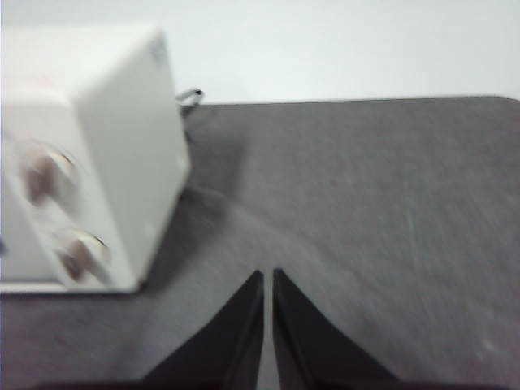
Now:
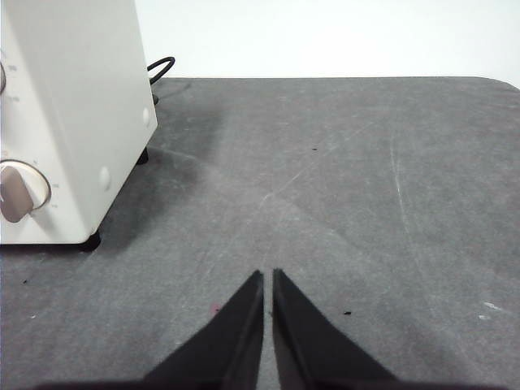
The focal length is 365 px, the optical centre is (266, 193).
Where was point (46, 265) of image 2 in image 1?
[101, 305]
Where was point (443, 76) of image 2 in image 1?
[460, 96]
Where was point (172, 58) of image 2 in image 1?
[201, 92]
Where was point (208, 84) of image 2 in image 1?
[232, 111]
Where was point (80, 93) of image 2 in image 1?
[129, 167]
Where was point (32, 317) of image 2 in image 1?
[94, 354]
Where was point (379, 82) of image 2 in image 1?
[397, 104]
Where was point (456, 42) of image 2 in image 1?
[472, 64]
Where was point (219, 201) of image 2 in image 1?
[246, 241]
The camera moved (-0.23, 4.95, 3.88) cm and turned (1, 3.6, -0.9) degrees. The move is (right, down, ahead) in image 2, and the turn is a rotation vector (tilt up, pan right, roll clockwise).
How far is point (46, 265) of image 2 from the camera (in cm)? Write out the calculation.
Same point in image 1: (101, 305)
Lens distortion: small
Without the rotation = (101, 305) rotated by (-1, -3.6, 0.9) degrees = (70, 313)
Shift in y = 313 - 265 = 48 px
Pixels from centre = 313 - 193 = 120 px
Depth = (focal length × move down - pixels from centre × move ahead) / shift = (365 × 4.95 - 120 × 3.88) / 48 = (1806.75 - 465.6) / 48 = 1341.15 / 48 = 27.9 cm
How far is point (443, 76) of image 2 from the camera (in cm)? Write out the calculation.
Same point in image 1: (460, 96)
Lens distortion: small
Without the rotation = (460, 96) rotated by (-1, -3.6, 0.9) degrees = (432, 108)
Shift in y = 108 - 76 = 32 px
Pixels from centre = 108 - 193 = -85 px
Depth = (focal length × move down - pixels from centre × move ahead) / shift = (365 × 4.95 - (-85) × 3.88) / 32 = (1806.75 - (-329.8)) / 32 = 2136.55 / 32 = 66.8 cm
